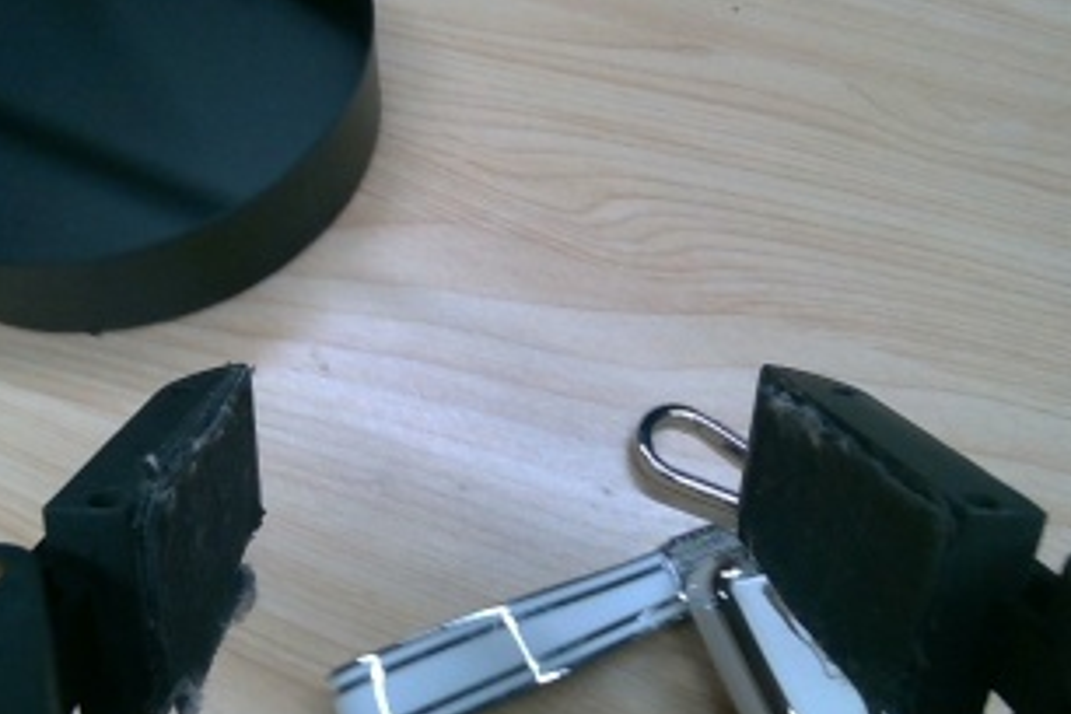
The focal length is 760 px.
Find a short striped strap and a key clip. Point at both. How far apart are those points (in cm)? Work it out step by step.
Short striped strap: at (495, 656), depth ≈ 14.1 cm
Key clip: at (729, 670), depth ≈ 14.0 cm
Difference across the image ≈ 4.3 cm
Depth difference = 14.1 - 14.0 = 0.1 cm
Total distance = √(difference across the image² + depth difference²) = √(4.3² + 0.1²) = 4.3 cm
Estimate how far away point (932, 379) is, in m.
0.188
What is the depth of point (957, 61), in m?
0.239
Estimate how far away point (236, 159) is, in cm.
21.9
